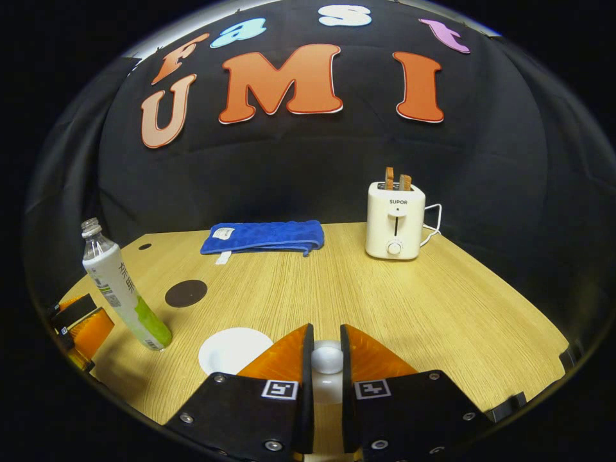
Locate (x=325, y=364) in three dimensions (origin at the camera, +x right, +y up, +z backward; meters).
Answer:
(0.009, -0.091, -0.099)

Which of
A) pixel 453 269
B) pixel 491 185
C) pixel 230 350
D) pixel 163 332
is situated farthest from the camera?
pixel 491 185

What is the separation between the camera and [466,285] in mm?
281

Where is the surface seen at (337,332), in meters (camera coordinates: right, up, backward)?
(0.038, -0.153, -0.243)

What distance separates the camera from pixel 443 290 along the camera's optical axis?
0.943ft

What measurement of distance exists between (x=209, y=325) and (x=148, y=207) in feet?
2.40

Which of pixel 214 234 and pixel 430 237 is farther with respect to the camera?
pixel 214 234

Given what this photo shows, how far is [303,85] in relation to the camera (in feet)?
1.49

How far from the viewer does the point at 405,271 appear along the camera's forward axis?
1.226 ft

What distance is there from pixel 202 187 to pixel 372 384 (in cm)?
74.1

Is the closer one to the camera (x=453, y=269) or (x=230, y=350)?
(x=230, y=350)

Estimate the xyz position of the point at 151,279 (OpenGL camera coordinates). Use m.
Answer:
(-0.400, -0.133, -0.394)

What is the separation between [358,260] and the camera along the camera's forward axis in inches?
17.61

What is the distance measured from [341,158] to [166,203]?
67.7cm

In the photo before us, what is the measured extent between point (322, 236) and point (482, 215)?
544 millimetres

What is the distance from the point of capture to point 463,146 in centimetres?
47.5

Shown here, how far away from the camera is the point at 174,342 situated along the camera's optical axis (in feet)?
0.69

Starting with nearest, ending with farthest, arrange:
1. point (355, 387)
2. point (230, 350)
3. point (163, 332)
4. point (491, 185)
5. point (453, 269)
point (355, 387)
point (230, 350)
point (163, 332)
point (453, 269)
point (491, 185)

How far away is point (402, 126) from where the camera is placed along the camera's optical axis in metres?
0.49

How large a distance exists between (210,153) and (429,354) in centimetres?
76.5

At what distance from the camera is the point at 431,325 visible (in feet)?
0.71

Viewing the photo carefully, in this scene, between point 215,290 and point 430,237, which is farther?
point 430,237

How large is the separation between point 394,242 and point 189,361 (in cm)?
42.9
